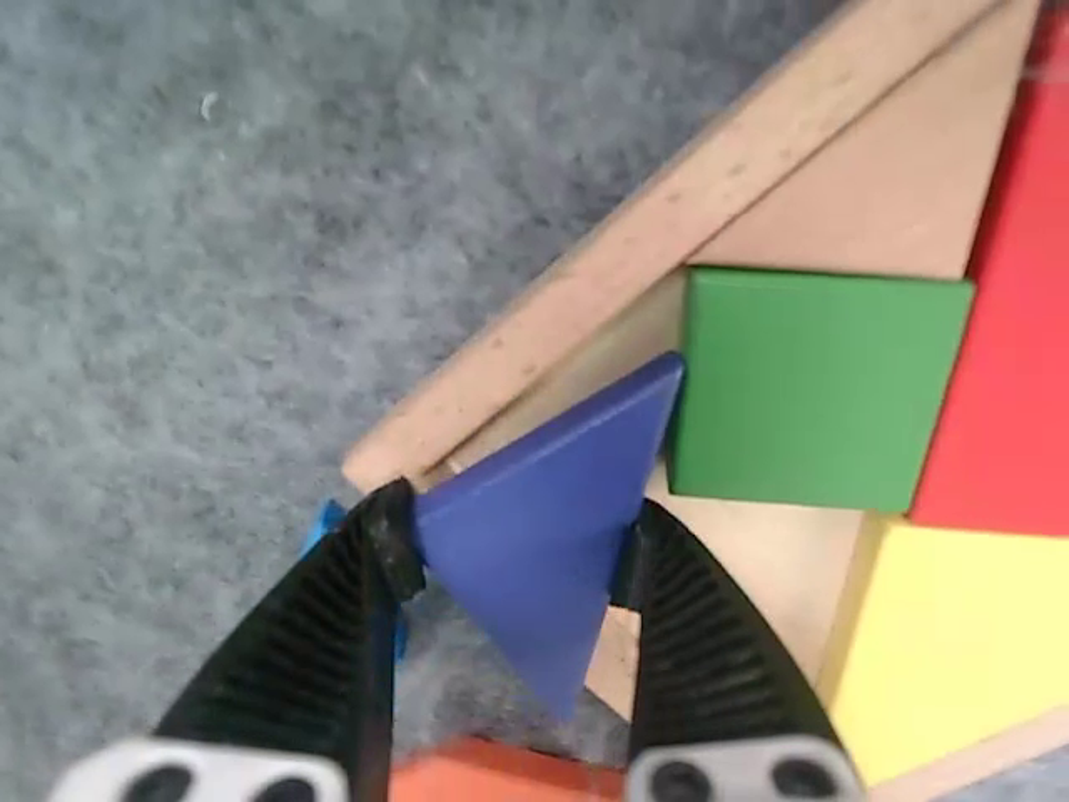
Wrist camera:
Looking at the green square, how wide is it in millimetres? 37 mm.
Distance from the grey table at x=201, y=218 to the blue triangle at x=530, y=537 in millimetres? 69 mm.
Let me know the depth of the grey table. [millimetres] 113 mm.
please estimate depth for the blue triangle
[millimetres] 115 mm.
